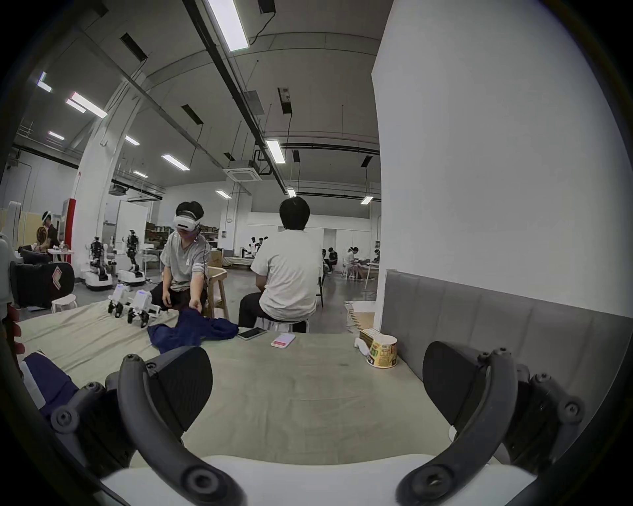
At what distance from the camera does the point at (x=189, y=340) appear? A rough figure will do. 63 cm
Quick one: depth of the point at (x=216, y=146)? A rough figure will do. 646 cm
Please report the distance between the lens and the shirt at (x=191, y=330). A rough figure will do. 70 cm
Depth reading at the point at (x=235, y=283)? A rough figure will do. 484 cm
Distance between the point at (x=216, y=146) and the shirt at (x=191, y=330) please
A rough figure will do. 845 cm
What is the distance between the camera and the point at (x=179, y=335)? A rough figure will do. 63 cm
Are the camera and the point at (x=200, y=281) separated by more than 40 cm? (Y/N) Y
